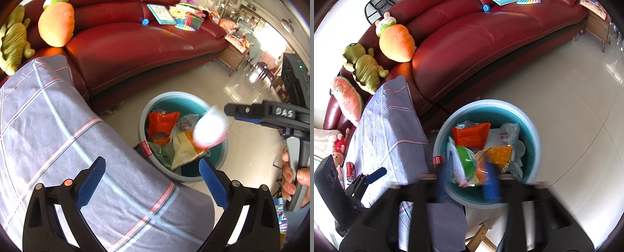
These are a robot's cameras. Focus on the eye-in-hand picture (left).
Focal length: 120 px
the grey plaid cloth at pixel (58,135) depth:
14.0 centimeters
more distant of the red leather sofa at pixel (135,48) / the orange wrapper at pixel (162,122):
The red leather sofa
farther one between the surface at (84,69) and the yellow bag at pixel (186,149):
The surface at (84,69)
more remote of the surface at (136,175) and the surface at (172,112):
The surface at (172,112)
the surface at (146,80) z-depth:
62.0 centimeters
